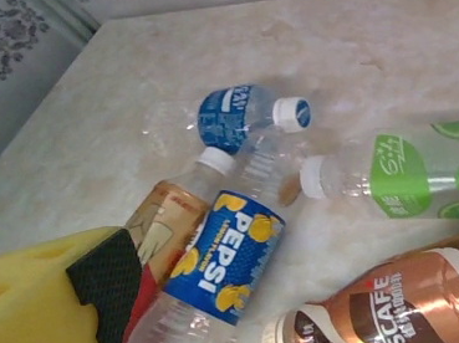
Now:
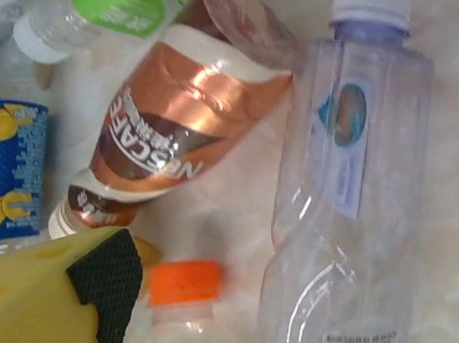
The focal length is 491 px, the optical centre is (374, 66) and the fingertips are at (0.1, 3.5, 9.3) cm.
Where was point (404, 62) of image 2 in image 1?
out of view
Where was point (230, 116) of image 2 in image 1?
out of view
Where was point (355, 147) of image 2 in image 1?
out of view
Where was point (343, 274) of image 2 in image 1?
out of view
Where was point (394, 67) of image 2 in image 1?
out of view
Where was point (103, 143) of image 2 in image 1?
[356, 302]
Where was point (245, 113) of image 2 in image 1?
out of view
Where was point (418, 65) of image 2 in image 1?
out of view
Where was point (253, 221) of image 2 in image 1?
out of view
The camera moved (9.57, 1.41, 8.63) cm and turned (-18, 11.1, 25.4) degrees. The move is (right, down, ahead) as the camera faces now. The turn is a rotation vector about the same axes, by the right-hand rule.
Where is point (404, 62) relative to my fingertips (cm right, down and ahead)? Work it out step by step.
In image 1: out of view, so can't triangulate
Depth by eye: about 19.5 cm
Right of the camera = (x - centre x) * depth / focal length = (404 - 374) * 19.5 / 491 = 1.2 cm
Down from the camera = (y - centre y) * depth / focal length = (62 - 66) * 19.5 / 491 = -0.2 cm
Offset = (right, down, depth) - fingertips = (1.2, -0.2, 19.5) - (0.1, 3.5, 9.3) = (1.1, -3.7, 10.2) cm
Would the fingertips close on that exact spot? no
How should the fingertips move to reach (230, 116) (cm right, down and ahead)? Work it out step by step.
In image 1: out of view, so can't triangulate
Depth by eye: about 20.5 cm
Right of the camera = (x - centre x) * depth / focal length = (230 - 374) * 20.5 / 491 = -6.0 cm
Down from the camera = (y - centre y) * depth / focal length = (116 - 66) * 20.5 / 491 = 2.1 cm
Offset = (right, down, depth) - fingertips = (-6.0, 2.1, 20.5) - (0.1, 3.5, 9.3) = (-6.1, -1.4, 11.2) cm
Would the fingertips close on that exact spot? no
